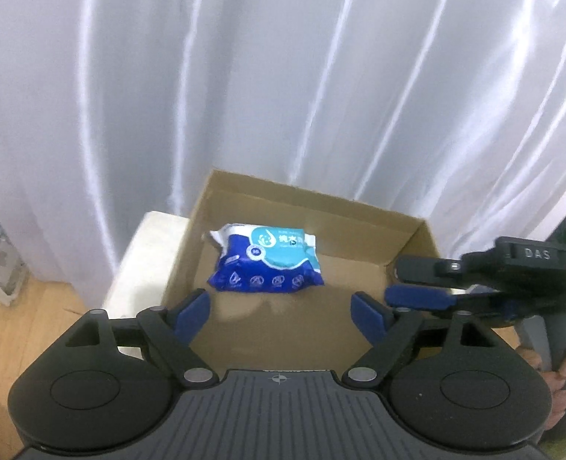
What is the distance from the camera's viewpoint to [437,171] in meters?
0.469

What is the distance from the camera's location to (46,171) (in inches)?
15.96

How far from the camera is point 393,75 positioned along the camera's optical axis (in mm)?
371

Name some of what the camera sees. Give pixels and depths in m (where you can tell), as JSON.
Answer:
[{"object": "white table", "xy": [142, 267], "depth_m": 0.348}, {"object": "wooden floor", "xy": [17, 337]}, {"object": "open cardboard box", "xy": [409, 238], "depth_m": 0.405}]

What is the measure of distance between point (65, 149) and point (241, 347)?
45.8 centimetres

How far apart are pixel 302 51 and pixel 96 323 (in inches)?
15.20

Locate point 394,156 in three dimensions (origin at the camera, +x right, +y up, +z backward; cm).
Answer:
(21.2, 14.0, -48.7)

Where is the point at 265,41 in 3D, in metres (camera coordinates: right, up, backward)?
(-0.024, 0.263, -0.323)

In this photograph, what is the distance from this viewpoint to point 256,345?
1.018ft

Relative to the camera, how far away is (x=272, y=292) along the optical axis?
14.57 inches

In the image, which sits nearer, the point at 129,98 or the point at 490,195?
the point at 129,98

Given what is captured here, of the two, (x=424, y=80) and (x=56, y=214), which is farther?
(x=56, y=214)

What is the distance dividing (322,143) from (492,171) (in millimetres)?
399

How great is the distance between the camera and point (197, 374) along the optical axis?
6.0 centimetres

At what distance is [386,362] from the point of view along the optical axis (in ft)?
0.215

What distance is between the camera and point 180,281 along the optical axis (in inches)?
9.91

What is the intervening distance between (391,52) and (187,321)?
0.440 m
